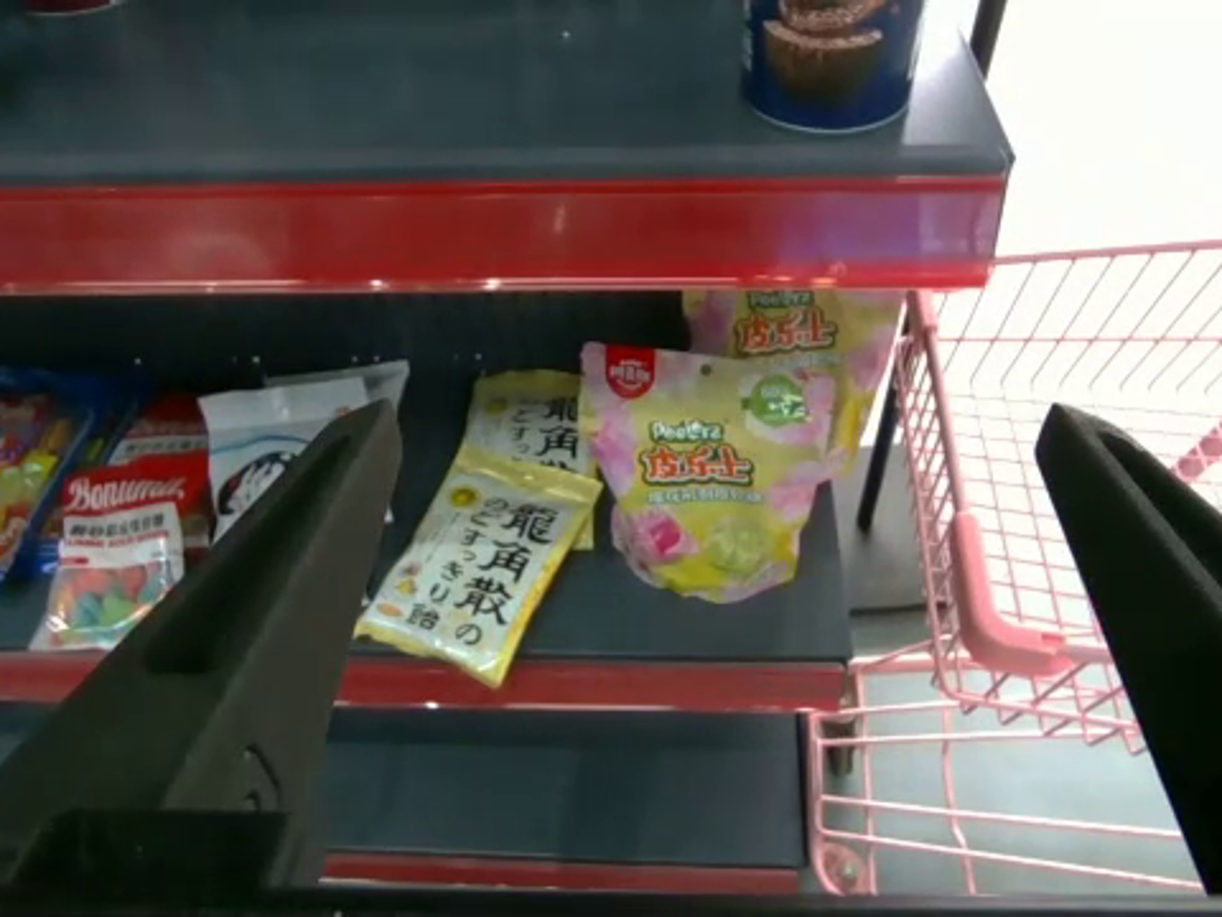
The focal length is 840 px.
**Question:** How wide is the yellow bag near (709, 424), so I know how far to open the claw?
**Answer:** 15.2cm

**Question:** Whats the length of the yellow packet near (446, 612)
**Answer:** 18.2cm

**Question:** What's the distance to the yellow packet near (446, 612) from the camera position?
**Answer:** 63.6cm

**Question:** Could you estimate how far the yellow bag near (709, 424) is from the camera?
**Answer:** 56.5cm

